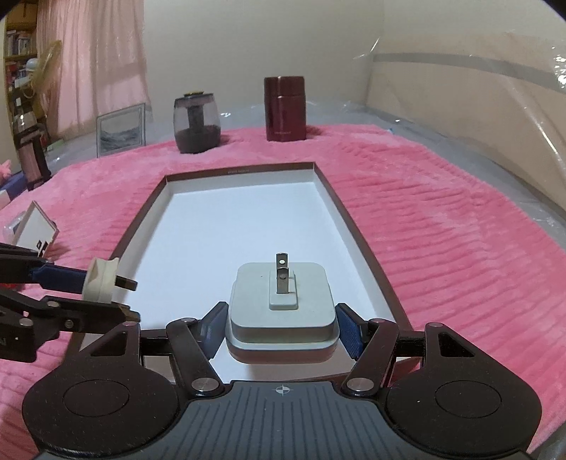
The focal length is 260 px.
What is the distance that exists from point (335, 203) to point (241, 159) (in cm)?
29.0

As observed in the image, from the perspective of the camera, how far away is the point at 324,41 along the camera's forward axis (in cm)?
112.0

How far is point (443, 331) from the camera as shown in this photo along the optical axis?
0.076m

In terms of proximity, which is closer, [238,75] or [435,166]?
[435,166]

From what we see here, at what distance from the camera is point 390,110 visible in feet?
3.682

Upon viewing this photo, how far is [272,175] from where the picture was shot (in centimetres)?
42.3

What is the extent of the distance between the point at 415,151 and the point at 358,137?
0.173 m

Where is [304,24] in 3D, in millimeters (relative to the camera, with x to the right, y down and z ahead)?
(124, -1185, 1057)

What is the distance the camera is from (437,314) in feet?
0.692

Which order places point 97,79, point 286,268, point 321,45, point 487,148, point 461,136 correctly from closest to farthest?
point 286,268
point 487,148
point 461,136
point 321,45
point 97,79

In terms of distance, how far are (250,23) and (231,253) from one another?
1.386 m

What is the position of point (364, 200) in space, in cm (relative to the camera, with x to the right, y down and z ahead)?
(12.6, -6.6, 38.3)

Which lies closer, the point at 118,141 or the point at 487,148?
the point at 487,148

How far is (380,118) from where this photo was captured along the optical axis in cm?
108.4

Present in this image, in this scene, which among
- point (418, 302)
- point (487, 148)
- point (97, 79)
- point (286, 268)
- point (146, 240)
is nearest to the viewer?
point (286, 268)

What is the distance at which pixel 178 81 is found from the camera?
3.759 ft

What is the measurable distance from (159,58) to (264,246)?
1394mm

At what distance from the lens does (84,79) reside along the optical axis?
1460mm

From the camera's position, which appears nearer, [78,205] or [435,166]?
[78,205]

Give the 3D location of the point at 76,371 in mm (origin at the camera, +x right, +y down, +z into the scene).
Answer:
(-56, 35, 50)

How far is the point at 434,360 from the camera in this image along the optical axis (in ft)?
0.202

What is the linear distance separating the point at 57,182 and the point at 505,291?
104.2cm

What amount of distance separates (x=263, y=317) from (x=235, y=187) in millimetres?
338
